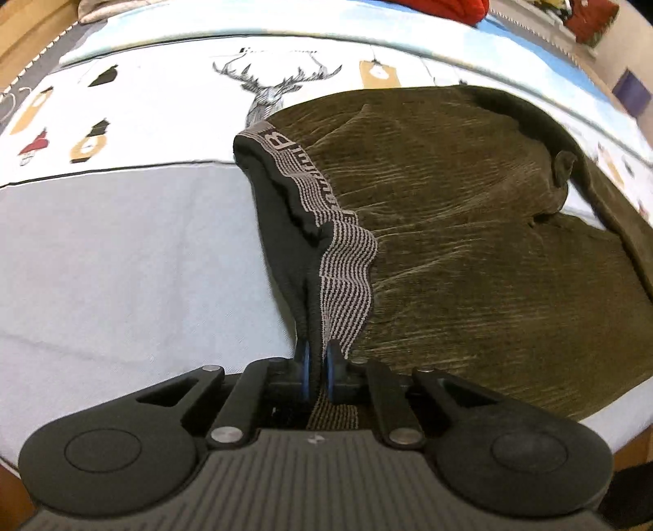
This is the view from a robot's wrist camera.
Prompt: Does the camera see pixel [314, 16] from a shorter distance than pixel [520, 459]? Return a boolean.
Response: False

Prompt: Of pixel [78, 243] and pixel [301, 47], which is a longer way from the camera? Use a full sentence.
Response: As for pixel [78, 243] and pixel [301, 47], the farther away is pixel [301, 47].

Prompt: Report the depth value at pixel [504, 443]. No need to be exact. Use a full sentence.
Response: From the viewpoint of this photo, pixel [504, 443] is 5 cm away.

Prompt: what's the real distance pixel [520, 459] to pixel [78, 243]
No need to be exact. Tell me briefly.
Response: Straight-line distance, pixel [520, 459] to pixel [78, 243]: 35 cm.

Prompt: What's the camera's distance to pixel [71, 366]? No need to be exact. Use a full sentence.
Response: Pixel [71, 366] is at a depth of 19 cm.

Prompt: If I'm looking through this camera, how far away is pixel [177, 340]? No need to be exact. Use a full sentence.
Response: The camera sees pixel [177, 340] at a depth of 22 cm.

